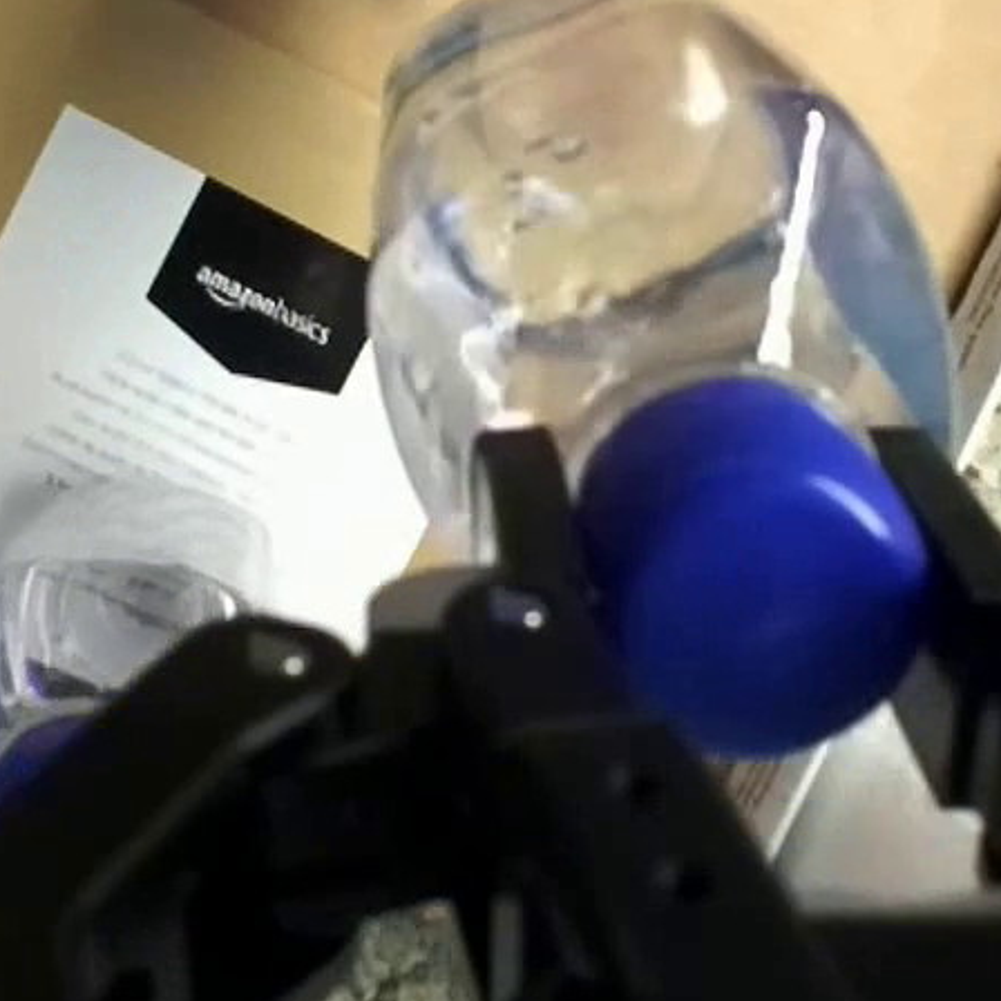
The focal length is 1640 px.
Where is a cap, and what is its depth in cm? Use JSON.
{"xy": [758, 559], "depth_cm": 14.1}
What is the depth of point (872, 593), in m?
0.143
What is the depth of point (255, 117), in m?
0.413
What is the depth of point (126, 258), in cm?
41.1
